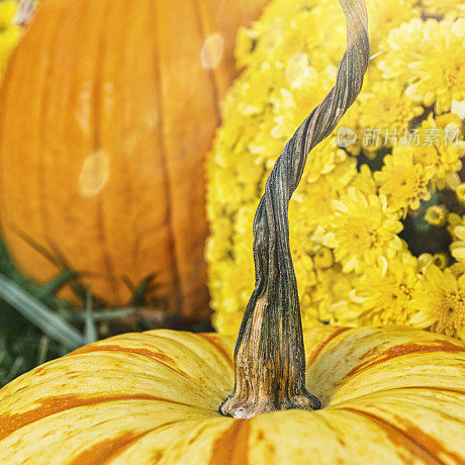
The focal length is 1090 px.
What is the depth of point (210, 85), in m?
0.701
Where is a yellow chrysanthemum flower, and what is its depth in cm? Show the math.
Location: (453, 67)
Edges: (452, 109), (453, 21)
Size in the image = √((453 - 452)² + (109 - 21)²) = 88 px
True size ≈ 4.1 cm
Distance from the camera = focal length · true size / size in the image = 1090 · 4.1 / 88 = 50.8 cm
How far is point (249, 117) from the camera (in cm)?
60.3
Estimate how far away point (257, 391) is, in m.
0.415
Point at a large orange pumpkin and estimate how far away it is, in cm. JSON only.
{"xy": [125, 100], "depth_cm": 69.5}
